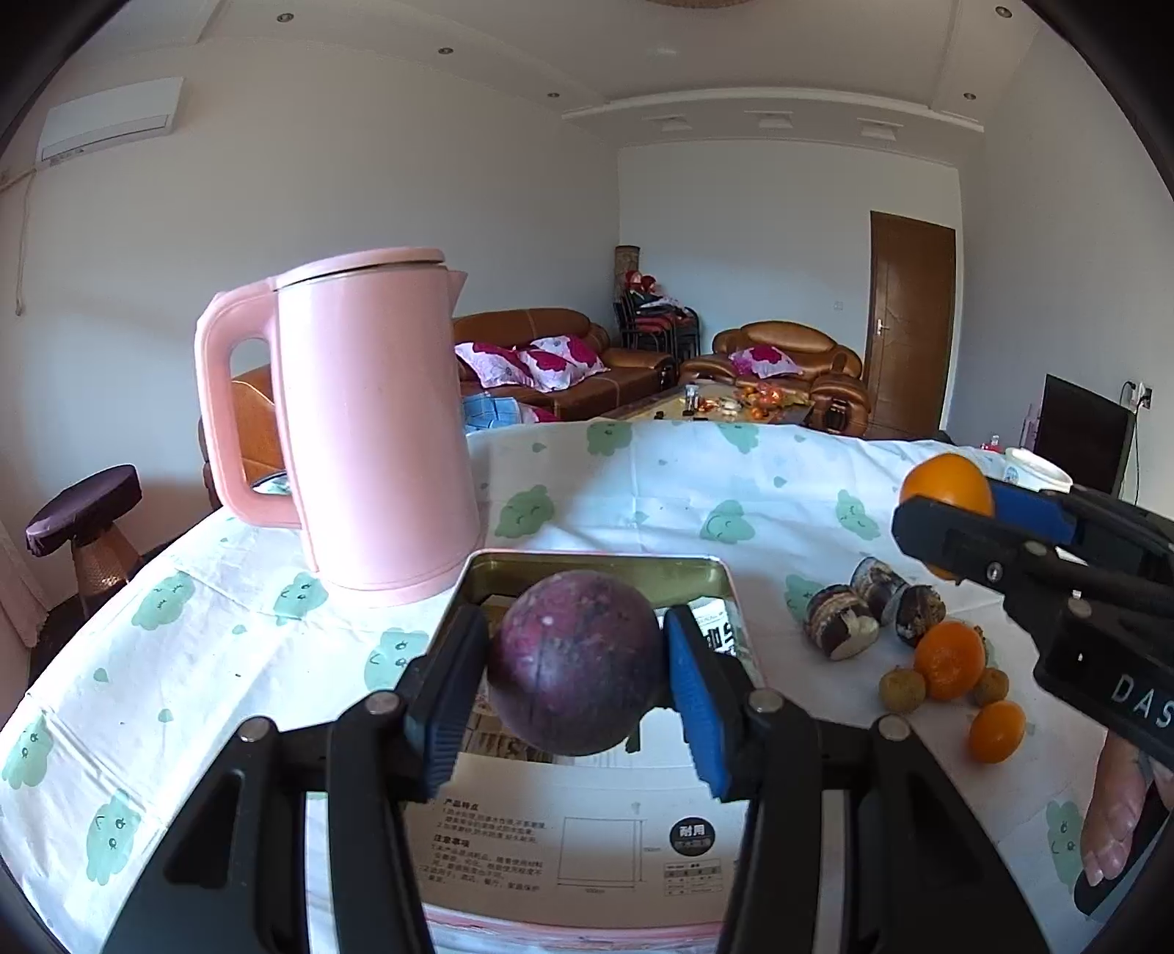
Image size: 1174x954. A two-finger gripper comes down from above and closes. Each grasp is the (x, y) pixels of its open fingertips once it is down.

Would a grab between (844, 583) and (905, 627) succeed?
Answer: No

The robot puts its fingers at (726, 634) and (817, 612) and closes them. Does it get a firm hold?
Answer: No

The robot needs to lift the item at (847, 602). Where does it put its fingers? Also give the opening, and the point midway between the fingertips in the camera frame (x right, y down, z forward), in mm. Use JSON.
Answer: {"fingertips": [[803, 608], [868, 663]], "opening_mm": 62, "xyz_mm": [160, 82, 235]}

